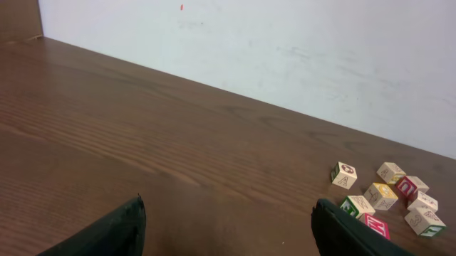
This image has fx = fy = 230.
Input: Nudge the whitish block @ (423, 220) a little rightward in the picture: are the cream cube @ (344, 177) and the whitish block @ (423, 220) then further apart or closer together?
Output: further apart
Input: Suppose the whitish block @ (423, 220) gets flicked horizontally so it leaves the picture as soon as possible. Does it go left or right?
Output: right
